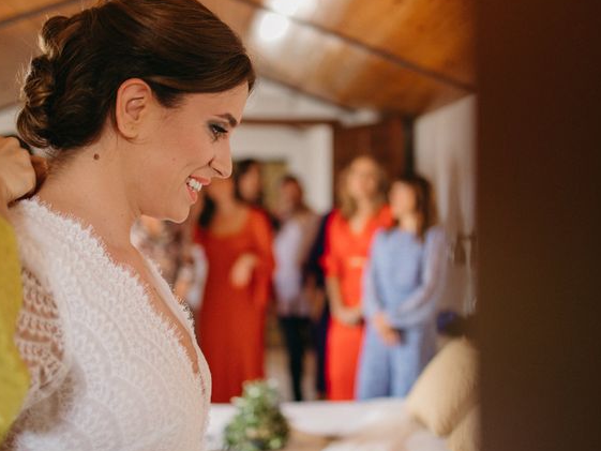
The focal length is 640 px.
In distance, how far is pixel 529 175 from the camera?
1.66 ft

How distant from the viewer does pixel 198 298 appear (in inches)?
141

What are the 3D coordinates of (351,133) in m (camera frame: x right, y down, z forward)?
(0.41, -0.74, 5.11)

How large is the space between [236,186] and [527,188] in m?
3.02

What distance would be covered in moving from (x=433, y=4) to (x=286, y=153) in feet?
17.7

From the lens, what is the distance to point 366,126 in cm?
497

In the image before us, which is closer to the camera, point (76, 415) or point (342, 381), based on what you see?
point (76, 415)

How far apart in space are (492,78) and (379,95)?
4440 mm

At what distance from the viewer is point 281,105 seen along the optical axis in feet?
22.7

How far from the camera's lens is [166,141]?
2.60 ft

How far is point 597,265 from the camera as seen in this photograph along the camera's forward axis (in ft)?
1.69

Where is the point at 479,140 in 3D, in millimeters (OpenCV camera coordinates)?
(145, -69, 515)

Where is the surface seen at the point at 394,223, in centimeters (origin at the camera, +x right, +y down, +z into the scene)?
(47, -1, 320)

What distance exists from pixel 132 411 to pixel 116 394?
3 centimetres

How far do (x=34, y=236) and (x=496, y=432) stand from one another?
50 cm

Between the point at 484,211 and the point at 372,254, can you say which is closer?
the point at 484,211

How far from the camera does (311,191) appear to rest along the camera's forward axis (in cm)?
743

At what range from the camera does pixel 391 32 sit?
10.9ft

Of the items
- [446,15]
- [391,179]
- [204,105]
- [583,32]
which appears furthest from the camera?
[391,179]

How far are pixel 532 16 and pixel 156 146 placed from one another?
47 centimetres

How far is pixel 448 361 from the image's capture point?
5.98ft

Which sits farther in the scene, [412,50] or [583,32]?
[412,50]

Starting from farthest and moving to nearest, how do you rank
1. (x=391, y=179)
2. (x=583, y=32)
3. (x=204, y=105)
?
(x=391, y=179), (x=204, y=105), (x=583, y=32)
